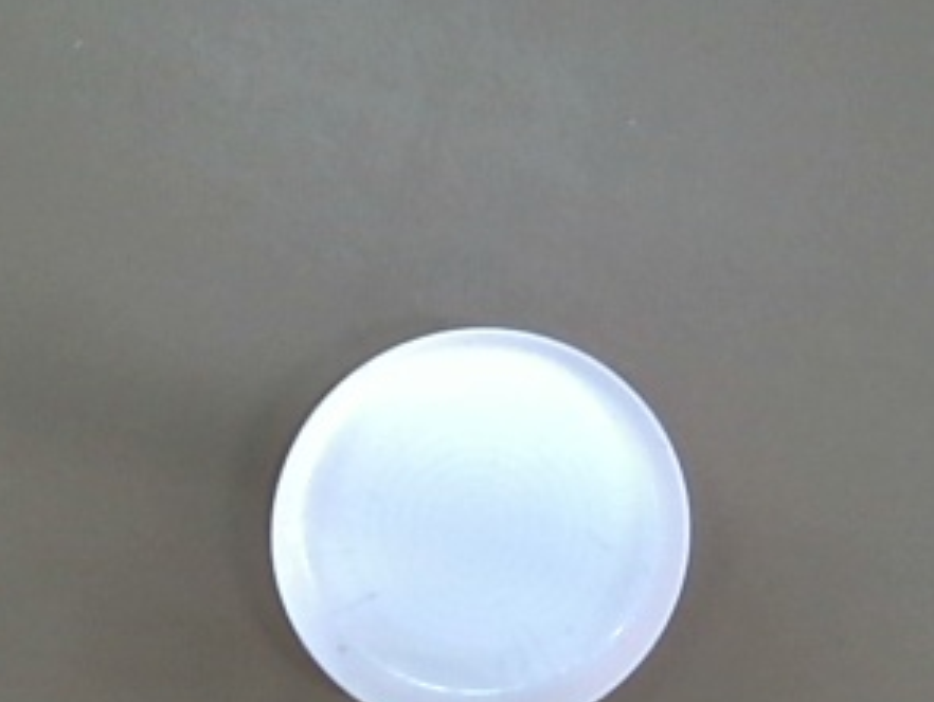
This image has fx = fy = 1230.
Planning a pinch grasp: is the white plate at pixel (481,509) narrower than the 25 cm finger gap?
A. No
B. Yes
B. Yes
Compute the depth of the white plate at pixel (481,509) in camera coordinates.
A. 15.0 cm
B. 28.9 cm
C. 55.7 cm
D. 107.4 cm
C. 55.7 cm
